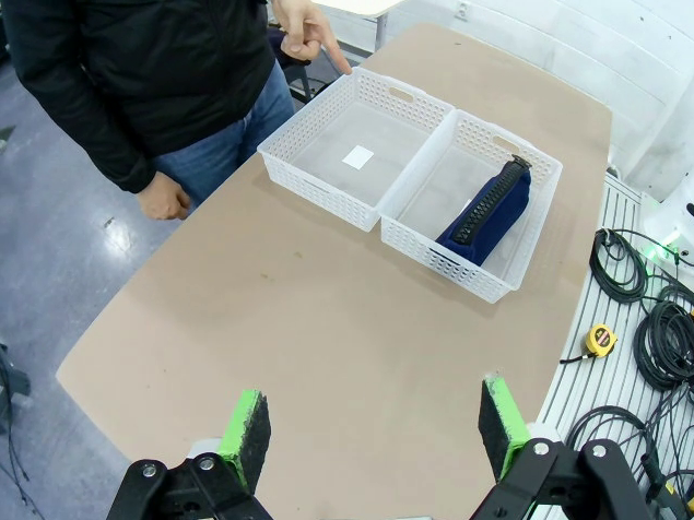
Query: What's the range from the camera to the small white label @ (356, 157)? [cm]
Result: roughly 66.5cm
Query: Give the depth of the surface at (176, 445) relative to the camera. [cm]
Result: roughly 42.6cm
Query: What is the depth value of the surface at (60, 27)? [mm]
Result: roughly 364mm
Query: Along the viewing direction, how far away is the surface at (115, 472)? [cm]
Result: roughly 109.8cm
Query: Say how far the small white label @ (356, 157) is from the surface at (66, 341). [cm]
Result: roughly 146.2cm
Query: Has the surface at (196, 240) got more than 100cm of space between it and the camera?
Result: no
